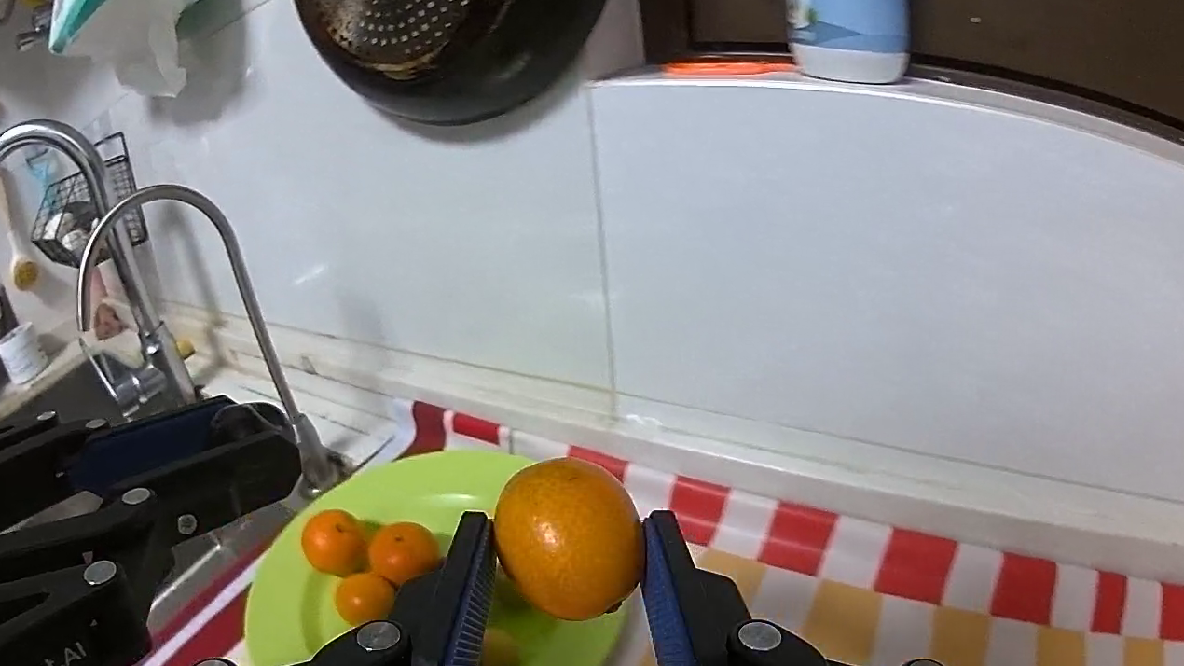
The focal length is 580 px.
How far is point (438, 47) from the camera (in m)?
0.246
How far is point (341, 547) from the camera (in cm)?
30.1
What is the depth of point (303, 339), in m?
0.502
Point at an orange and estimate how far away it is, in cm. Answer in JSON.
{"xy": [571, 549], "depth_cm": 10.7}
